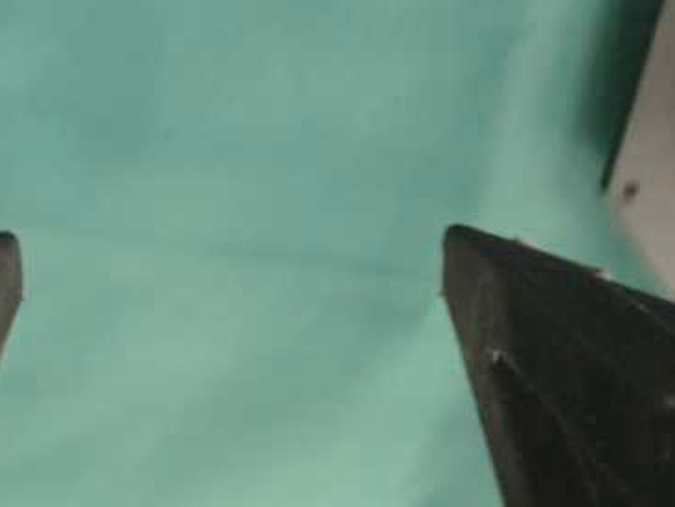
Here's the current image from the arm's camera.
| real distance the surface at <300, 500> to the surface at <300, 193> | 0.118 m |
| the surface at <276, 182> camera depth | 0.380 m |
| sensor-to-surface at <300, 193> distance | 0.382 m |
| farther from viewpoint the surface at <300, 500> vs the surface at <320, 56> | the surface at <300, 500> |
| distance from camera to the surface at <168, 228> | 0.383 m |
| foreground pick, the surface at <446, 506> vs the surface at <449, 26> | the surface at <449, 26> |
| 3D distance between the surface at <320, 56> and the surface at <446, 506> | 0.173 m |
